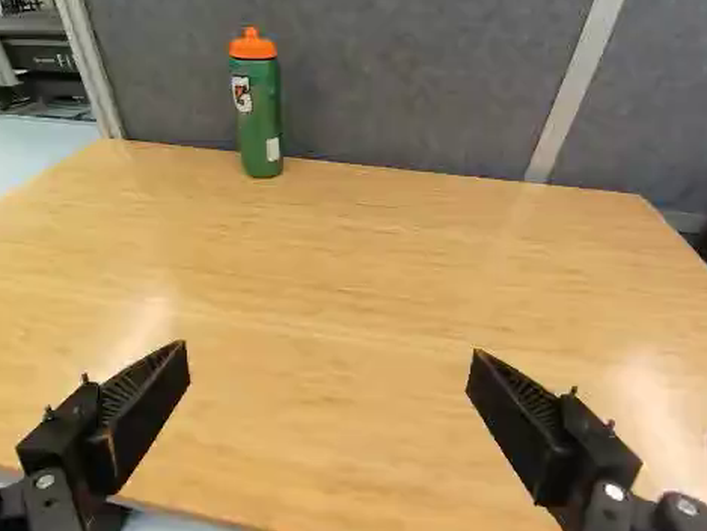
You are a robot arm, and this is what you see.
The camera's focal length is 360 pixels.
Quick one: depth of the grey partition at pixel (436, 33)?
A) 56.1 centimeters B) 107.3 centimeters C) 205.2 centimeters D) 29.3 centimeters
A)
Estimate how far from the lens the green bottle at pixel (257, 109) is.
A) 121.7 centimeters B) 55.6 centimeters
B)
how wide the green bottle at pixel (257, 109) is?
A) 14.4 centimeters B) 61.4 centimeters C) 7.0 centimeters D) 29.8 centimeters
C)
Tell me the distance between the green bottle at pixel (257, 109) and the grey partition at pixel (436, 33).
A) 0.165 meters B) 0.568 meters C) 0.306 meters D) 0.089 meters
C)
